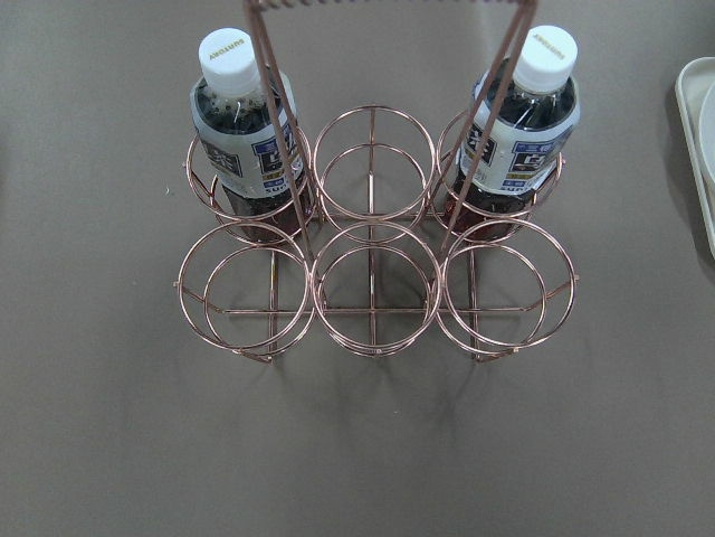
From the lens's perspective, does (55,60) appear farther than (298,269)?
Yes

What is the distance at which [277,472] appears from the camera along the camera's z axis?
0.421 meters

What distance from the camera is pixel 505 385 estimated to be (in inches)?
17.21

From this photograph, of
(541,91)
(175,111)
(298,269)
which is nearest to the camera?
(541,91)

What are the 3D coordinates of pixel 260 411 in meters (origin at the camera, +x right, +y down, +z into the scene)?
(-0.081, 0.116, 0.433)

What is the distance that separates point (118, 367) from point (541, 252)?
0.381 meters

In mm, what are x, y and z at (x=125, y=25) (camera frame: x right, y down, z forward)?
(-234, -248, 521)

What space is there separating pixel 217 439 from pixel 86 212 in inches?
9.36

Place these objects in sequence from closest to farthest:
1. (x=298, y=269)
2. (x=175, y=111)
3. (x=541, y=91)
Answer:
1. (x=541, y=91)
2. (x=298, y=269)
3. (x=175, y=111)

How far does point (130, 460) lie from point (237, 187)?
0.811ft

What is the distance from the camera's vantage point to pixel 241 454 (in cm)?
42.4

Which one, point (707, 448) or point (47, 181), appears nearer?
point (707, 448)

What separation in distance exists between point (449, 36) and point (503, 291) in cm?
26.1

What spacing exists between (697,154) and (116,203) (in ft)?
1.747

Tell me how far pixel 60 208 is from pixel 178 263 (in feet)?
0.404

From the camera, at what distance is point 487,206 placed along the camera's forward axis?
15.07 inches

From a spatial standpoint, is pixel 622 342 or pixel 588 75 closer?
pixel 622 342

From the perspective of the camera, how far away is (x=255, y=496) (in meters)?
0.417

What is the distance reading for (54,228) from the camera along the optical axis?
47.0 cm

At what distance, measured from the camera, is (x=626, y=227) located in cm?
47.0

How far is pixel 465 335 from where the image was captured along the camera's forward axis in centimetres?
44.7

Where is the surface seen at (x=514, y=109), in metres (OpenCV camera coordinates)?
(0.088, -0.091, 0.292)

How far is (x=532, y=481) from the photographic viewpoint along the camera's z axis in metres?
0.419
